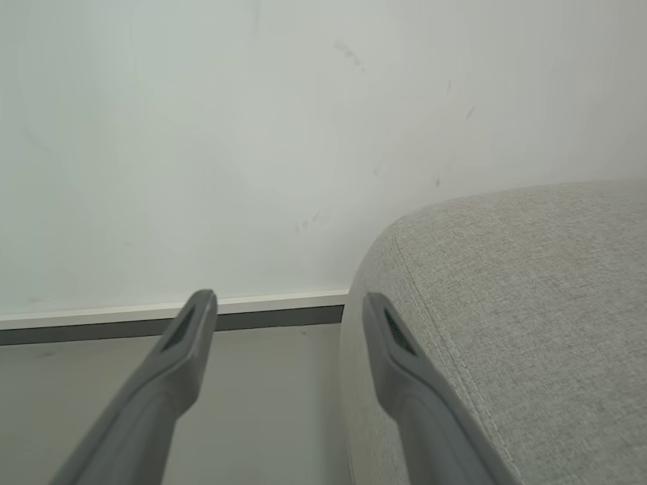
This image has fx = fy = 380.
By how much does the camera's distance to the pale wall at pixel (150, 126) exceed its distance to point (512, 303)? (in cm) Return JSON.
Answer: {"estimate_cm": 29}
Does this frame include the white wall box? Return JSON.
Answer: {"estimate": false}
